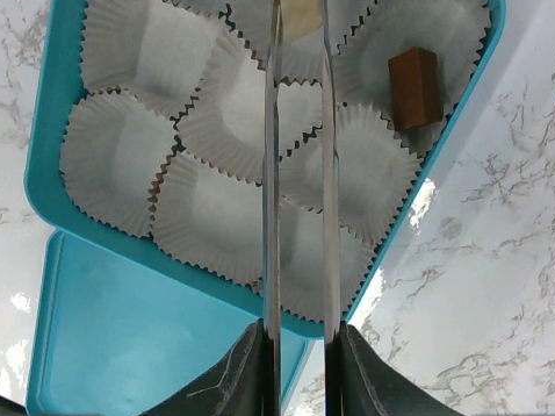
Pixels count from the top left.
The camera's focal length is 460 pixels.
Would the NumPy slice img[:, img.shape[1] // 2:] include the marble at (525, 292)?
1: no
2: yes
2

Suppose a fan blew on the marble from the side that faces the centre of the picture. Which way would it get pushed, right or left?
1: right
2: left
1

